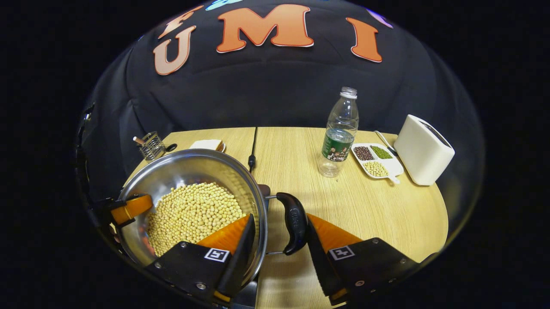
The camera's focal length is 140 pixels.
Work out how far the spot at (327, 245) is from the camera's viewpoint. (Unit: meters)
0.072
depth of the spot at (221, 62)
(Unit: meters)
0.368
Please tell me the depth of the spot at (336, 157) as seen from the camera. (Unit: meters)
0.264
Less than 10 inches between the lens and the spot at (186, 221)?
Yes.
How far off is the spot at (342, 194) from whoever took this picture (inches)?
10.5
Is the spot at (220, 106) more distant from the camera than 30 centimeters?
Yes.
